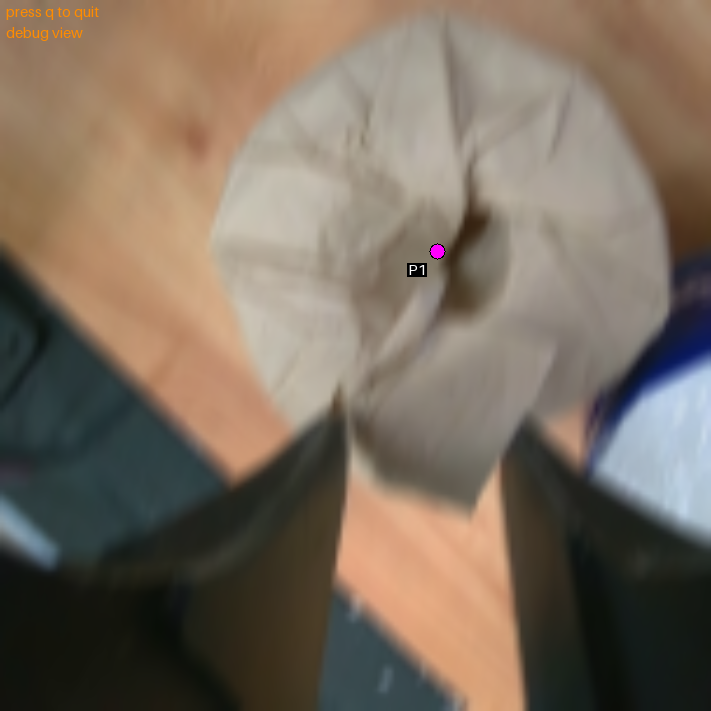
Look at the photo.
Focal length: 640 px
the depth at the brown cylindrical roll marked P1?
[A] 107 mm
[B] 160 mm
[B]
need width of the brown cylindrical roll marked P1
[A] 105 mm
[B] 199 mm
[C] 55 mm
[A]
